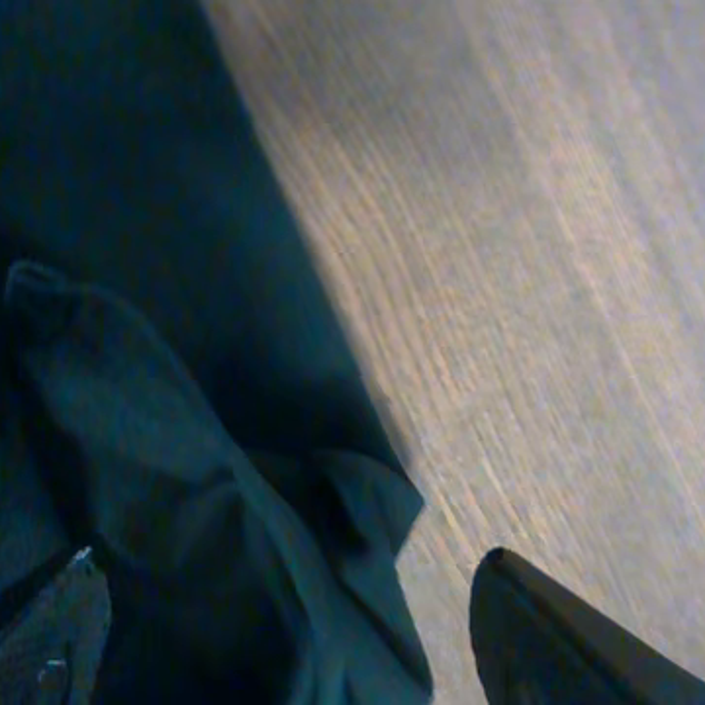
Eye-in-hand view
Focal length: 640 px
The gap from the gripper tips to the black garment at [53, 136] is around one hundred twenty-five millimetres.
